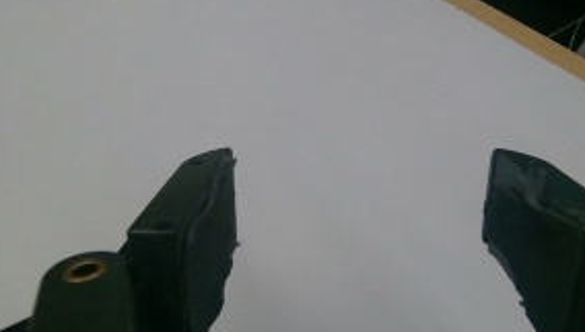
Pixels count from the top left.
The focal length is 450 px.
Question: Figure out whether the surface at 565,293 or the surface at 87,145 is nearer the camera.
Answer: The surface at 565,293.

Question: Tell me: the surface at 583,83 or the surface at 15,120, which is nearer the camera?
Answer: The surface at 15,120.

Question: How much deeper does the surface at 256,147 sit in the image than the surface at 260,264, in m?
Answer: Around 0.047 meters.

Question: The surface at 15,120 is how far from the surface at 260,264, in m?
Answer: Around 0.142 meters.

